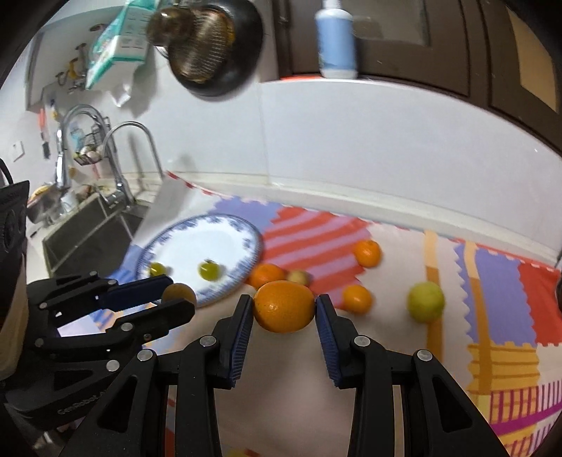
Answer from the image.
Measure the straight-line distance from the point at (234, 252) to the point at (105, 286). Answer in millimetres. 228 mm
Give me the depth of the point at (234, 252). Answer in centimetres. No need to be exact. 33 cm
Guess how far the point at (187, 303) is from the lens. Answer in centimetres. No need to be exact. 13 cm
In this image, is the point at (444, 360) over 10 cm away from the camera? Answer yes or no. yes
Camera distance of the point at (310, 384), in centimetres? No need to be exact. 18 cm
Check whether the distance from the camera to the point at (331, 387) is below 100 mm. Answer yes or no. no
